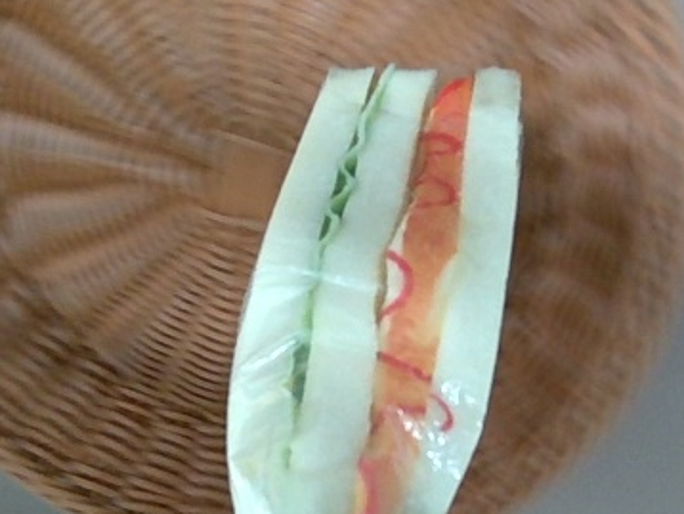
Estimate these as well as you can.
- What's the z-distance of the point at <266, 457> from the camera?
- 12.7 cm.
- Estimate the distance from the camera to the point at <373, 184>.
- 15.5 cm.
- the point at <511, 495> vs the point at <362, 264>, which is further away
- The point at <511, 495>.
